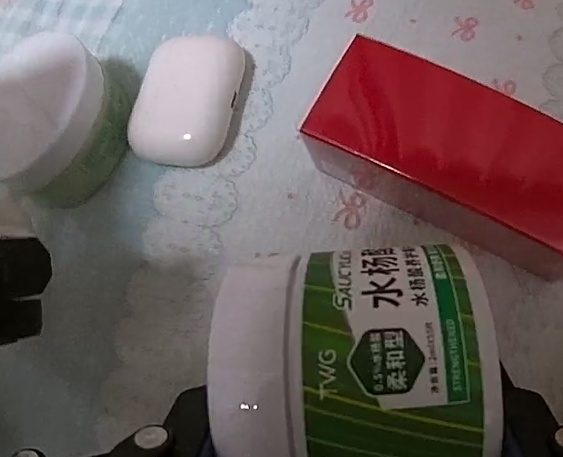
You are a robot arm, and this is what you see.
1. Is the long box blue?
No, the long box is red.
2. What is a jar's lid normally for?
Keeping the contents sealed in
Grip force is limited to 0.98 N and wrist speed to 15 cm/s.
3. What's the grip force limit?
0.98 N
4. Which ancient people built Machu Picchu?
The Inca
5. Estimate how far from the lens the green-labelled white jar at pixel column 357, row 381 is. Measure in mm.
73 mm
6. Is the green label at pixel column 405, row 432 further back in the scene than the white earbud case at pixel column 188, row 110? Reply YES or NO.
NO
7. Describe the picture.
A gripper is at a white and green jar, with another jar, a small white rounded case and a red box lying on a pale patterned cloth.
